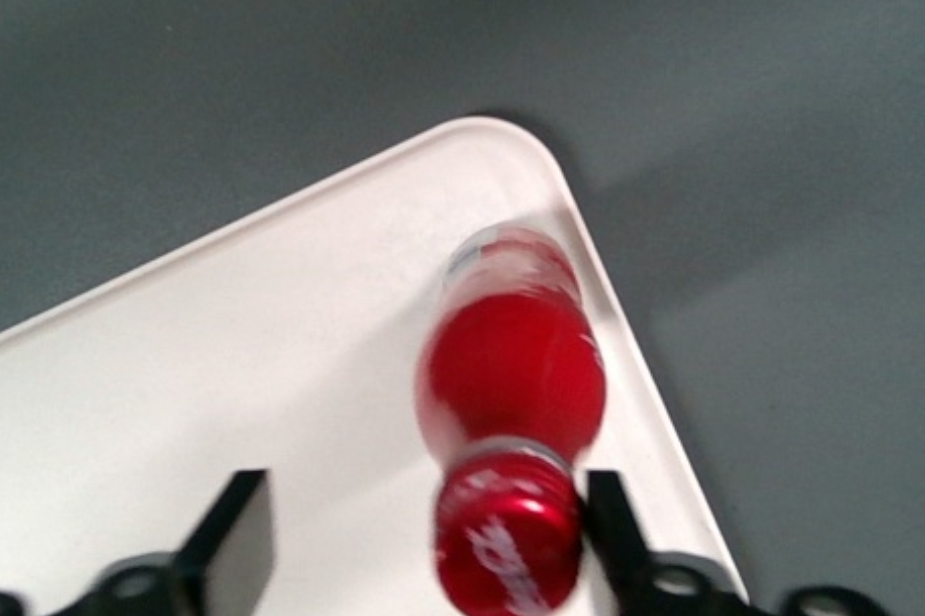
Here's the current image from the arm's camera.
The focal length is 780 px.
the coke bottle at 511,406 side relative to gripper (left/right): Right
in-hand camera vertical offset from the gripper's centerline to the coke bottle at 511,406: Up by 0.5 inches
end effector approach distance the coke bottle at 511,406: 0.7 inches
